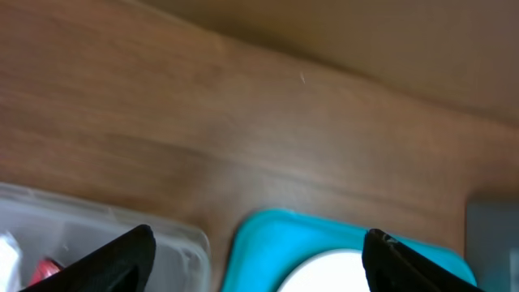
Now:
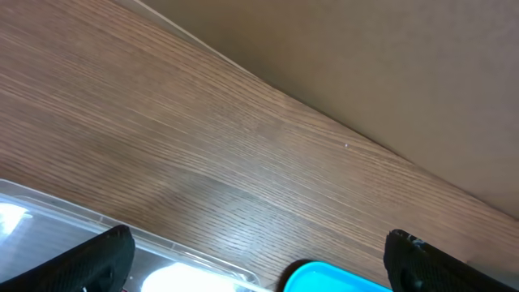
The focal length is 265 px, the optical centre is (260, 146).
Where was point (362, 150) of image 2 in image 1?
[325, 82]
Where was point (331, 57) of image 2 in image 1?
out of view
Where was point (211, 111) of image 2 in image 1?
[138, 70]
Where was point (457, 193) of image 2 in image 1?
[456, 113]
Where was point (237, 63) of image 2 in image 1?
[162, 13]
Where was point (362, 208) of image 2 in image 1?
[331, 147]
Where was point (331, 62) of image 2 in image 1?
out of view
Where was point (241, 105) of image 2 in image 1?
[171, 57]
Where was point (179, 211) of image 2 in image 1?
[115, 178]
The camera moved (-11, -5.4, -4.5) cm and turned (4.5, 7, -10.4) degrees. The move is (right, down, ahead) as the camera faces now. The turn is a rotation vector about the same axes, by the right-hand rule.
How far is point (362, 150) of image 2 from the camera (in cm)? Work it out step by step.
Match in image 1: (325, 82)
Lens distortion: small
With the camera's turn undone = (325, 82) rotated by (-4.5, -7, 10.4) degrees = (299, 114)
Disparity in x = 299 - 362 = -63 px
Pixels from centre = 299 - 260 = 39 px
Depth = (focal length * move right - pixels from centre * move ahead) / disparity = (265 * (-11) - 39 * (-4.5)) / (-63) = (-2915 - (-175.5)) / (-63) = -2739.5 / (-63) = 43.5 cm
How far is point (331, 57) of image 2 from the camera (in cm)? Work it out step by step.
Match in image 1: out of view, so can't triangulate
Depth ~ 32.2 cm
